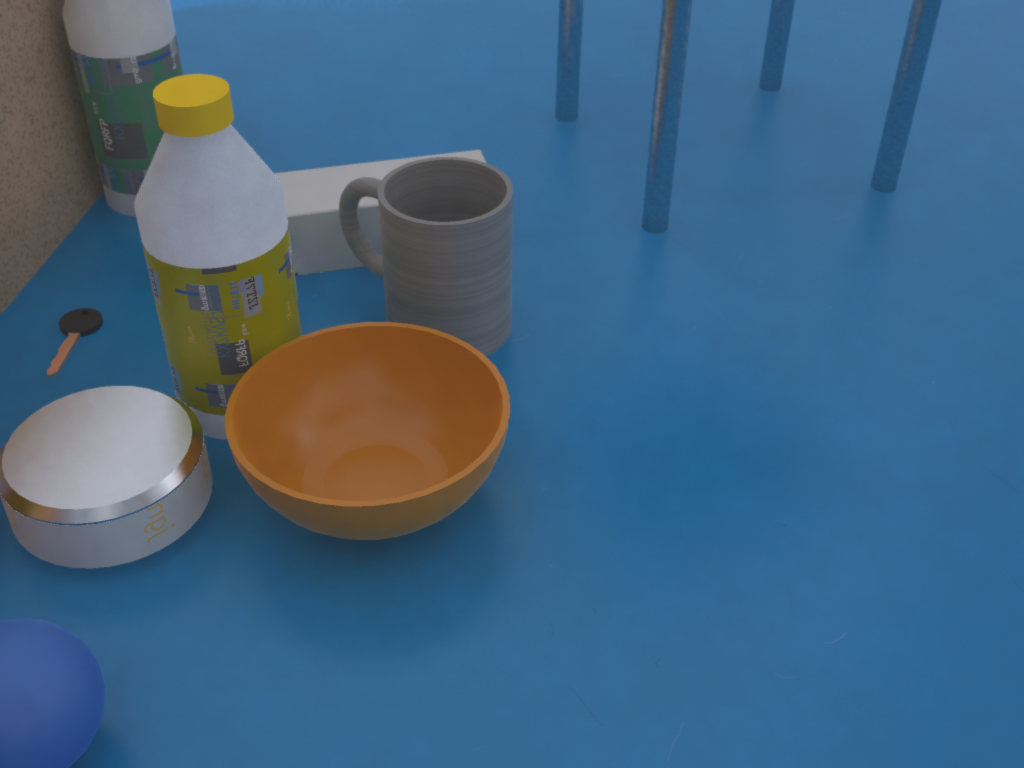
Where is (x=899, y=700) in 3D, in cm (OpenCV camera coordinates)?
(14.5, 11.9, 44.2)

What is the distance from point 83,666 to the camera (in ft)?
1.311

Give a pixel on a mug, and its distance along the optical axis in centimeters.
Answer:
(441, 256), 55.6 centimeters

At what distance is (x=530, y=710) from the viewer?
17.22 inches

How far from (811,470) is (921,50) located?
28.4 cm

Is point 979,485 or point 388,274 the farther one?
point 388,274

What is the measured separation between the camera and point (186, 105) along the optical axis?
46.3 cm

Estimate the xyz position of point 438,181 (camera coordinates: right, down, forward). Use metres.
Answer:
(-0.037, -0.103, 0.601)

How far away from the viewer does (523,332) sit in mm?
618

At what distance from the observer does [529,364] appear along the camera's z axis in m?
0.597

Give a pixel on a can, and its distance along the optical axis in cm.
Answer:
(105, 477), 48.1 cm

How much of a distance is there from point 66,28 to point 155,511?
12.27 inches

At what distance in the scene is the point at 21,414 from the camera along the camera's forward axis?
56.4 cm

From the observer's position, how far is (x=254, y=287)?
505 mm

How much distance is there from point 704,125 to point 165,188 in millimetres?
431

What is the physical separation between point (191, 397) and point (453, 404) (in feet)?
0.394

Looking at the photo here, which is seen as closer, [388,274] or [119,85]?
[388,274]

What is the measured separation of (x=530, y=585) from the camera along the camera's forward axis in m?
0.484

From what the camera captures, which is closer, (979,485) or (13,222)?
(979,485)
